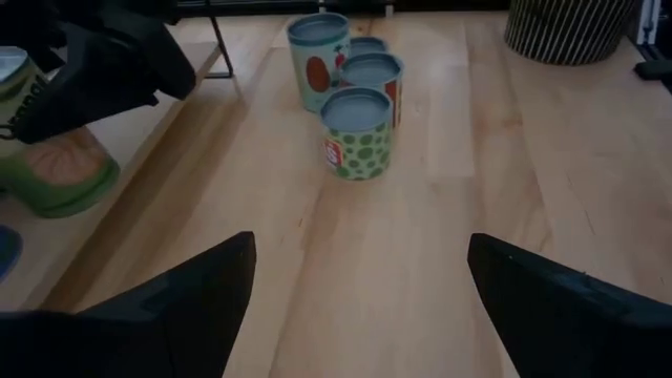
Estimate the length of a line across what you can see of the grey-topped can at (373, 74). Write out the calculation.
Real size ~ 6.6 cm
Opposite edges: (352, 57), (401, 97)
Size in pixels = sqrt((401 - 352)**2 + (97 - 57)**2) = 63 px
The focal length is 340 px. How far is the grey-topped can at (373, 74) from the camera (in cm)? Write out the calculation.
Distance = focal length * real size / size in pixels = 340 * 6.6 / 63 = 35.6 cm
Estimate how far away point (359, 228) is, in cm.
28.2
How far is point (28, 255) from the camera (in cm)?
23.8
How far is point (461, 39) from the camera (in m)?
0.48
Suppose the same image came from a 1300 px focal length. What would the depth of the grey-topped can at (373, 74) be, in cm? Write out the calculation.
Distance = focal length * real size / size in pixels = 1300 * 6.6 / 63 = 136.2 cm
